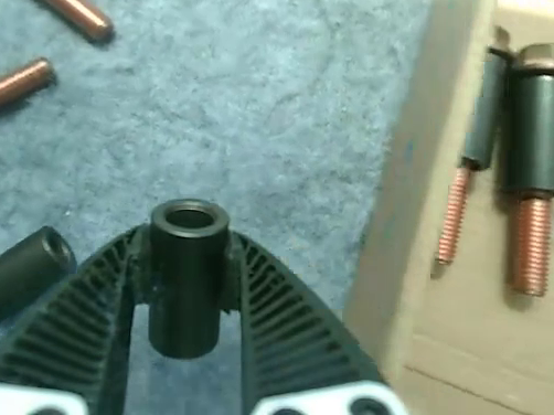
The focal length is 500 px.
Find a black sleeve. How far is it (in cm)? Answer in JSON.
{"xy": [188, 297], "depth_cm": 11.6}
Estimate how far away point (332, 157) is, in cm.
16.8
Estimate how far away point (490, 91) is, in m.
0.151
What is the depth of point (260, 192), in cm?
16.7
